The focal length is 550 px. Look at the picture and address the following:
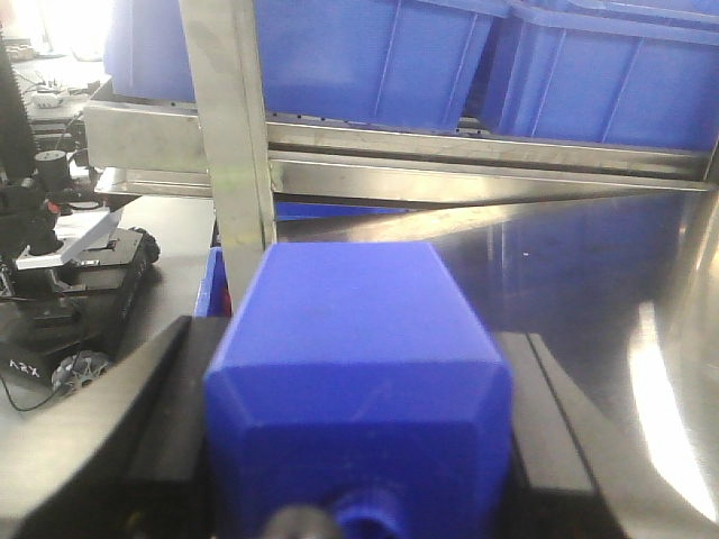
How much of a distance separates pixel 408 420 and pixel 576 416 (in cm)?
3.2

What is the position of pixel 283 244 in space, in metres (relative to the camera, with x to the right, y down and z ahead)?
(-0.013, 0.000, 0.115)

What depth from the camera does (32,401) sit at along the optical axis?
1.275 m

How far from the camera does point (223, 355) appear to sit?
74 millimetres

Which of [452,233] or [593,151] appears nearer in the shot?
[452,233]

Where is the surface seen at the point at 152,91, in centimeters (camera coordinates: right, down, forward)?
(-21.4, -17.1, 62.2)

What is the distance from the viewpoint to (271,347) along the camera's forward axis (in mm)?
75

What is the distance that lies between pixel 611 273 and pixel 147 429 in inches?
21.04

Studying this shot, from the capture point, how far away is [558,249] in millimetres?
569

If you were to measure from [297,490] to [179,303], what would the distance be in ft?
5.312

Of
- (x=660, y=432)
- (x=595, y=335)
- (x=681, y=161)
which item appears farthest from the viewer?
(x=681, y=161)

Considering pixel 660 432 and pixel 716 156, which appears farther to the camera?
pixel 716 156

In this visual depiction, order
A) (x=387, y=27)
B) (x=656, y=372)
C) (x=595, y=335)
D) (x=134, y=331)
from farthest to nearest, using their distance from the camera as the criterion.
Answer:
(x=134, y=331)
(x=387, y=27)
(x=595, y=335)
(x=656, y=372)

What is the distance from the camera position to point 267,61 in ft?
2.100

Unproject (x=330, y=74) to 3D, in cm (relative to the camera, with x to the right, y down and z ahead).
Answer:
(-1.7, -20.3, 66.2)

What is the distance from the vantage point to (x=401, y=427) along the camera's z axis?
0.069m

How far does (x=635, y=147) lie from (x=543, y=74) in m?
0.162

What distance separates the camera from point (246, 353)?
0.242ft

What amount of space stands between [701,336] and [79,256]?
1.516 metres

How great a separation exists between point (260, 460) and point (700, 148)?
82.0 cm

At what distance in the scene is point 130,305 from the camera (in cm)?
154.0

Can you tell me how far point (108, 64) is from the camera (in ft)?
2.002

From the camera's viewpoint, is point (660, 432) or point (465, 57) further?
point (465, 57)
